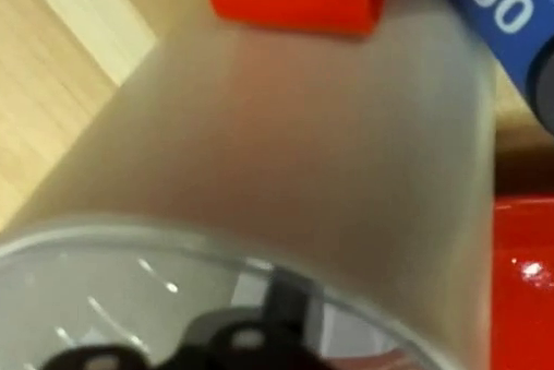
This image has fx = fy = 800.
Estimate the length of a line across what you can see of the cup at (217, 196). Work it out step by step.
Physical size ≈ 8.5 cm
Endpoints: (33, 193), (492, 202)
Apparent size = sqrt((492 - 33)^2 + (202 - 193)^2) = 459 px
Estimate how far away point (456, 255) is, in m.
0.140
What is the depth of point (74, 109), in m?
0.278
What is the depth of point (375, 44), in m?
0.156
